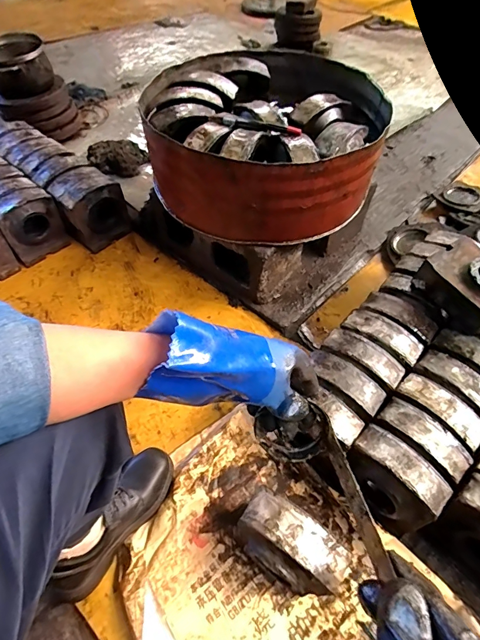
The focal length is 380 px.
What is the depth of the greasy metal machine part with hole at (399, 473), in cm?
65.1
